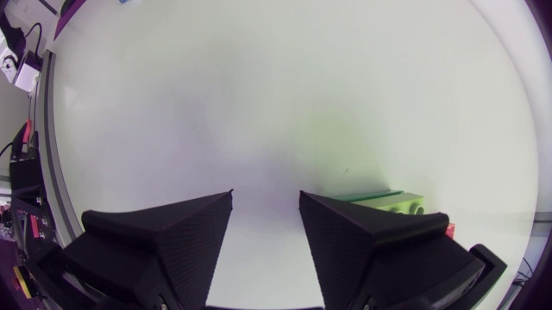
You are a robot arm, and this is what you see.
Q1. What's the distance to the surface at <385, 123> from the camera position in cm?
A1. Around 13.9 centimetres.

Q2. How much distance separates the camera from the surface at <284, 256> in cm?
A2. 12.8 centimetres, roughly.

Q3. What's the camera depth reading for the surface at <145, 197> in cm?
A3. The depth is 14.1 centimetres.

Q4. What's the distance from my viewpoint to the surface at <224, 134> in cm?
A4. I'd say 14.5 centimetres.

